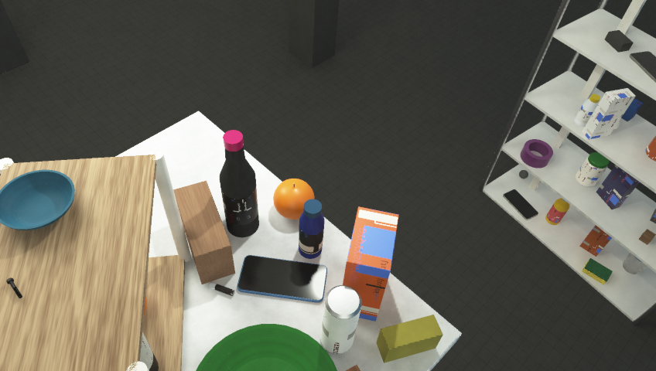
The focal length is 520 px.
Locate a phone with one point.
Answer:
(282, 278)

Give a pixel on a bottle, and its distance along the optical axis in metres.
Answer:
[238, 188], 0.852 metres

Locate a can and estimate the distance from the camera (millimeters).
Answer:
(340,318), 731 millimeters

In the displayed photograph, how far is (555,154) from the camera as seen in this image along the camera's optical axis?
2.079 metres

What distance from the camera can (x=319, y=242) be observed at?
908 millimetres

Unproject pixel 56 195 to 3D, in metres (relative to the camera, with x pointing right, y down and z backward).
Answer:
(-0.343, 0.013, -0.661)

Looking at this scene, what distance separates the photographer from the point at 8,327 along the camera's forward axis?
55.4 centimetres

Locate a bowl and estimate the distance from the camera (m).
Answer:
(35, 199), 0.656 m

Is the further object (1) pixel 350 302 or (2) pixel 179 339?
(2) pixel 179 339

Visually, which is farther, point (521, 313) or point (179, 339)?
point (521, 313)

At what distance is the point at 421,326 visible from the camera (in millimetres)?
810

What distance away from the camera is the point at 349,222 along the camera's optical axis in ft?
7.047

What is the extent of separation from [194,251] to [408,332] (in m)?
0.357

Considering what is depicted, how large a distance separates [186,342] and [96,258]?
0.275 meters

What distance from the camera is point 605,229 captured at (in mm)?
1855

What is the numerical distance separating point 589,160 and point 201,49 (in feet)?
6.491

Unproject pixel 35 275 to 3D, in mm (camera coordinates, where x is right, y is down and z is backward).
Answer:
(-331, 102, -594)

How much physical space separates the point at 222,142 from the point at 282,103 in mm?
1511

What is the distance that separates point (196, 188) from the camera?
91.3cm

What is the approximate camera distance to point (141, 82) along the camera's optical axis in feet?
8.608

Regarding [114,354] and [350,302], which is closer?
[114,354]
